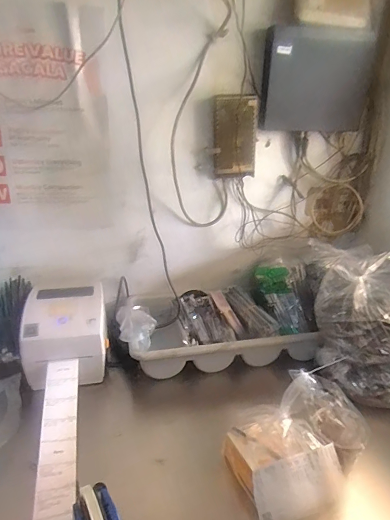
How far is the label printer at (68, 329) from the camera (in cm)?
87.8
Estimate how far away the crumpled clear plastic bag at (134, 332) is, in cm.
88.3
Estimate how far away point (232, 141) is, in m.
0.916
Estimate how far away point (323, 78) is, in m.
0.904
